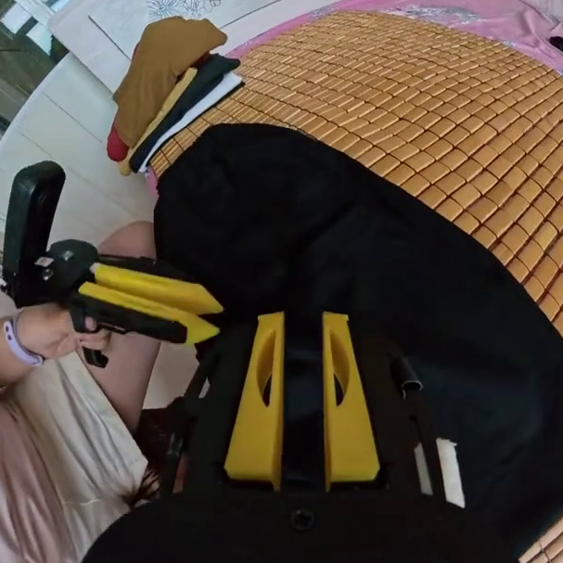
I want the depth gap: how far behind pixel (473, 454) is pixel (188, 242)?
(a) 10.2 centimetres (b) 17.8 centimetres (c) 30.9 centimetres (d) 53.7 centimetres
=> b
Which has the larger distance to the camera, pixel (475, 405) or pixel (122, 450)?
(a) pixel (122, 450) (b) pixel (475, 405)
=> a
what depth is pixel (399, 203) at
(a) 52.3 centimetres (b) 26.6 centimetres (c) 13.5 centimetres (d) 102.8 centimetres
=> b
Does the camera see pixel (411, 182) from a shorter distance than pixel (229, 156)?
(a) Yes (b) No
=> a
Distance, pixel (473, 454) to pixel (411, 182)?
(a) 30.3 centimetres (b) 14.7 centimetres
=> a
